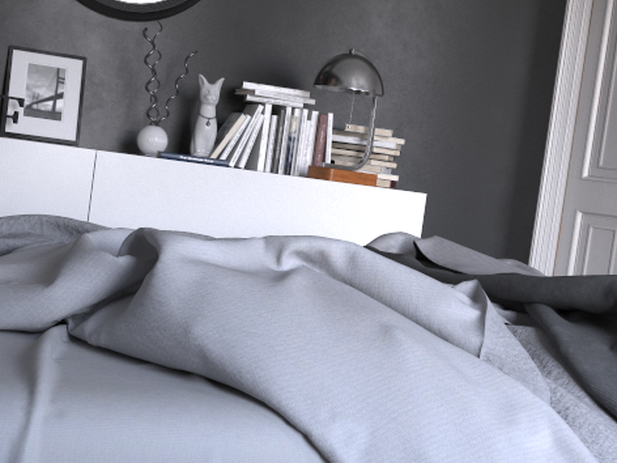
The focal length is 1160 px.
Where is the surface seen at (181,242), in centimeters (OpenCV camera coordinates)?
(-21, 2, 194)

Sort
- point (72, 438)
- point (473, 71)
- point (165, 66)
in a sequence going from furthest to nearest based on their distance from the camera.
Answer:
point (473, 71) → point (165, 66) → point (72, 438)

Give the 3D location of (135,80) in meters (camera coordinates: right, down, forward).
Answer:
(-0.80, -0.70, 5.40)

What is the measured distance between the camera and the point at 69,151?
469cm

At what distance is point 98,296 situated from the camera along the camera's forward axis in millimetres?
2006

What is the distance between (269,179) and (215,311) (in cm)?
317

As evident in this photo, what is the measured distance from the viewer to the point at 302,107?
5286mm

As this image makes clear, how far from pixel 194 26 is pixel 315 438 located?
13.2 ft

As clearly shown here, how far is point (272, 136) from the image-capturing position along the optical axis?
5273mm

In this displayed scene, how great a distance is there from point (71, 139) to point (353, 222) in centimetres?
132

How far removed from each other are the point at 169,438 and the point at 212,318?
234 millimetres

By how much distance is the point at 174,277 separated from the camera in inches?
73.6

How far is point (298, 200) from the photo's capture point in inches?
197

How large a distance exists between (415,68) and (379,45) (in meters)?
0.22

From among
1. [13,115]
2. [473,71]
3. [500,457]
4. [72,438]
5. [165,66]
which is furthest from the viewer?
[473,71]

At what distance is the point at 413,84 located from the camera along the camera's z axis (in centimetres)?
583

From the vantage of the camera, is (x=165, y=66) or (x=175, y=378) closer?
(x=175, y=378)

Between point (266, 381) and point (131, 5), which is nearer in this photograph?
point (266, 381)

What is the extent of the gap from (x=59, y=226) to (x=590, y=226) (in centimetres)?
394

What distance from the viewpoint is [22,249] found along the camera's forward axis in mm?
2363

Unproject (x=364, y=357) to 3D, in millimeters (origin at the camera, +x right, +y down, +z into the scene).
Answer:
(87, 196, 1799)

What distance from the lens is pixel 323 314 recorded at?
1878mm

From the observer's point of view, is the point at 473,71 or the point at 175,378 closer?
the point at 175,378
